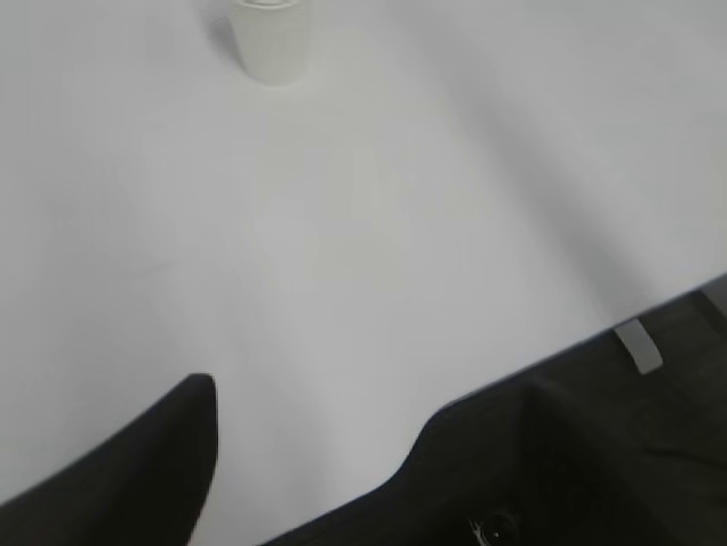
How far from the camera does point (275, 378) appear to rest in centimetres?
32.6

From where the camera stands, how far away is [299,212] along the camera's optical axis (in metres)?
0.38

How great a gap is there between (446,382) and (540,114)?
0.778 feet

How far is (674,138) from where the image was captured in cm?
44.8

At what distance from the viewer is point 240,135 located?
0.41 m

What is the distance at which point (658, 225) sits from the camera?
404 mm

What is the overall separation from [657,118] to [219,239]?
358mm

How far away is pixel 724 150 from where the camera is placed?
0.45 meters

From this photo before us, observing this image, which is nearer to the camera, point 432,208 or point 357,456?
point 357,456

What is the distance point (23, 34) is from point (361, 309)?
34.7cm

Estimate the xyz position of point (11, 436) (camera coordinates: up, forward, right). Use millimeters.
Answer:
(-97, 299, -187)

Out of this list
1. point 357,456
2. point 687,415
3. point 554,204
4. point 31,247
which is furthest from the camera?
point 687,415

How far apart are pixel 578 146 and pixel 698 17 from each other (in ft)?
0.72

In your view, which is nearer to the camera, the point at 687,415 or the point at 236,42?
the point at 236,42

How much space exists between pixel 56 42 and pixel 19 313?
22.9cm

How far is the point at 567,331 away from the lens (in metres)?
0.36

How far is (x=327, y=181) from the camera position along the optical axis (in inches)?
15.63

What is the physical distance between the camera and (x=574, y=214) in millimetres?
402

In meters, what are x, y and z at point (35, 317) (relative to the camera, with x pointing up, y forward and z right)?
(-0.037, 0.331, -0.193)

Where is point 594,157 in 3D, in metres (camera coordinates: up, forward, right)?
(0.074, 0.430, 0.177)

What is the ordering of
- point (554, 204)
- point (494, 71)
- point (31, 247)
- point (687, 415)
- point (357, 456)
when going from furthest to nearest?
point (687, 415) > point (494, 71) > point (554, 204) > point (31, 247) > point (357, 456)

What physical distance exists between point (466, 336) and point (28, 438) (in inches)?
9.90

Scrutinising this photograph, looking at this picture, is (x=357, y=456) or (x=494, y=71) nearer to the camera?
(x=357, y=456)
